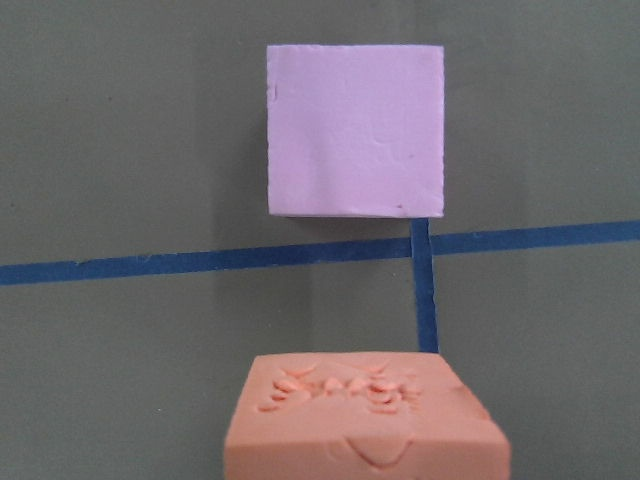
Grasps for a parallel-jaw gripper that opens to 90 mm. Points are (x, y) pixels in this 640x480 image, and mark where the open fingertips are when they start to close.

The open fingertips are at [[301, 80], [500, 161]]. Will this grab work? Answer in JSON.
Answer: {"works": false, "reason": "finger_hits_object"}

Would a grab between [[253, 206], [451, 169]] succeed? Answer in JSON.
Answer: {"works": true}

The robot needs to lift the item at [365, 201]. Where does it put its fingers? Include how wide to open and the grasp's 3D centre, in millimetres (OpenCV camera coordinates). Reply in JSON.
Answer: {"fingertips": [[248, 147], [452, 146]], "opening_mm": 85, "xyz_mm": [13, -40, 193]}

